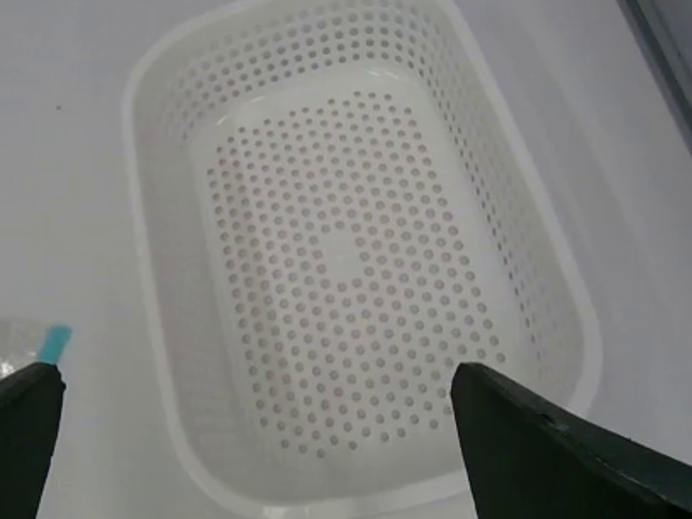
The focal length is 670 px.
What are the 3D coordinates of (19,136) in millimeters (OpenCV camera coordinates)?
(-290, -110, 565)

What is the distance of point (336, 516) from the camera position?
1.090 ft

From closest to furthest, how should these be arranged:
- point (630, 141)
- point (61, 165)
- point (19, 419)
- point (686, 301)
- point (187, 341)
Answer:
point (19, 419) → point (187, 341) → point (686, 301) → point (630, 141) → point (61, 165)

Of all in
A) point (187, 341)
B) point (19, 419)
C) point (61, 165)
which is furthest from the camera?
point (61, 165)

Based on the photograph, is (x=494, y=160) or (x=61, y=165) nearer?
(x=494, y=160)

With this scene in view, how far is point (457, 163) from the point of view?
493mm

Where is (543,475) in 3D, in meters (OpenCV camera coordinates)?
(0.030, 0.034, 0.105)

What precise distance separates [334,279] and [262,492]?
0.164 m

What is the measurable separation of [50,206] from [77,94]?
0.113 meters

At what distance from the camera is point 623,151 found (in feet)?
1.620

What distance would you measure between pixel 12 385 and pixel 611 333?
40.0 centimetres

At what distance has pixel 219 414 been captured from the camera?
0.413 m

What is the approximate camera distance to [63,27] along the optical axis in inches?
24.07

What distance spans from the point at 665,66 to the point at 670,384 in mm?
247

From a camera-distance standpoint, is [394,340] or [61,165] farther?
[61,165]

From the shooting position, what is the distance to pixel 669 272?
0.456 meters

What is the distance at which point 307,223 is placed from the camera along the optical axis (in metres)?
0.493

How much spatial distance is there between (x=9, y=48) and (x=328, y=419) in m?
0.472

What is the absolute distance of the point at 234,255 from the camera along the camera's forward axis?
0.488m

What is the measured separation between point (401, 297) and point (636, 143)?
0.202 metres

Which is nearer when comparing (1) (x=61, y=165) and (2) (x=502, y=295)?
(2) (x=502, y=295)

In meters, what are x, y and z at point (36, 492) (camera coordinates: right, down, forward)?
(-0.062, 0.047, 0.126)

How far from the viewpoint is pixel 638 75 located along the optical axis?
519mm
